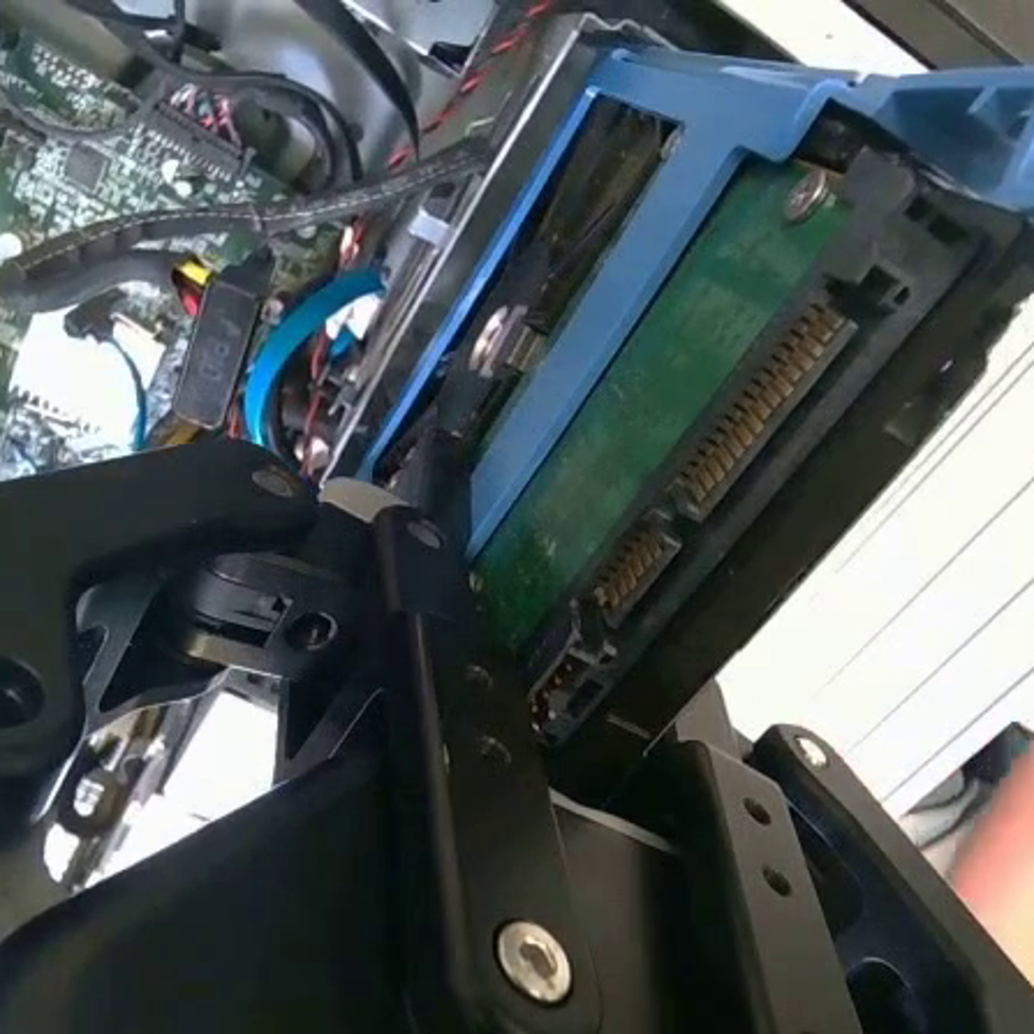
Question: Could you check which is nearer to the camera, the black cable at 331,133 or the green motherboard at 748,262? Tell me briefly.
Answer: The green motherboard.

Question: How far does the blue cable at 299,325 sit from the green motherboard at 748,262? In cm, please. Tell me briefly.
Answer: Close to 15.3 centimeters.

